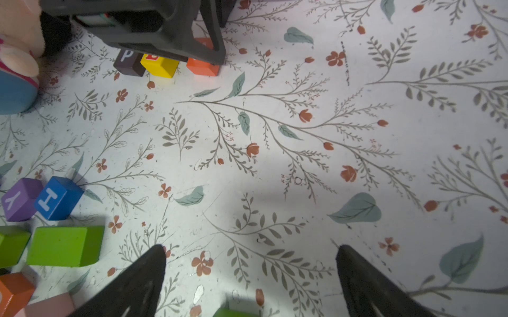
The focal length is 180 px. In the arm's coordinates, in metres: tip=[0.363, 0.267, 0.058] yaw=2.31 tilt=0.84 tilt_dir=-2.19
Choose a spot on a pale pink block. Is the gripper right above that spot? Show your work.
Pale pink block: at (57, 306)
Where the gripper would land: (264, 248)
Gap right in the picture ~ -0.167 m
Gap up in the picture ~ -0.044 m
Picture right, in the arm's axes = (cos(yaw), sin(yaw)) = (cos(2.31), sin(2.31)) = (-0.674, 0.739)
Picture up, in the arm's axes = (-sin(yaw), cos(yaw)) = (-0.739, -0.674)
Move = gap right * picture right + gap up * picture up = -0.167 * (-0.674, 0.739) + (-0.044) * (-0.739, -0.674) = (0.145, -0.094) m
New position = tip + move = (0.363, 0.267) + (0.145, -0.094) = (0.508, 0.173) m
Length of the move = sqrt(0.145**2 + (-0.094)**2) = 0.173 m
Lined up (within 0.02 m)? 0.173 >= 0.02, so no
